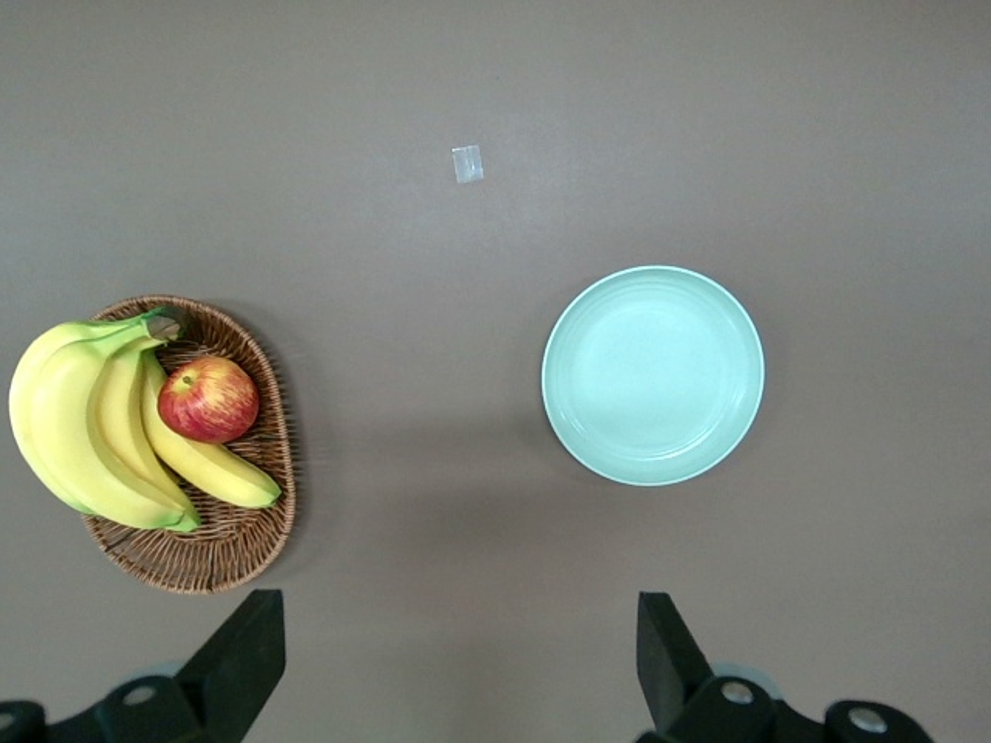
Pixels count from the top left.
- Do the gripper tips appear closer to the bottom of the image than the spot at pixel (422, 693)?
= no
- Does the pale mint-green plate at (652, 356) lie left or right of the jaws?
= right
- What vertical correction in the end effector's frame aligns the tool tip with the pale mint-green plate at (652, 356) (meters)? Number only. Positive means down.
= -0.048
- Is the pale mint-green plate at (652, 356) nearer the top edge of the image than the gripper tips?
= yes
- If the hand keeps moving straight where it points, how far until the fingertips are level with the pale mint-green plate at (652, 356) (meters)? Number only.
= 0.390
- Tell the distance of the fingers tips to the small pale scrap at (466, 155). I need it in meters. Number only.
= 0.448
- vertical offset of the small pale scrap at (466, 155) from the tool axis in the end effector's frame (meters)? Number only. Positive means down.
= -0.226
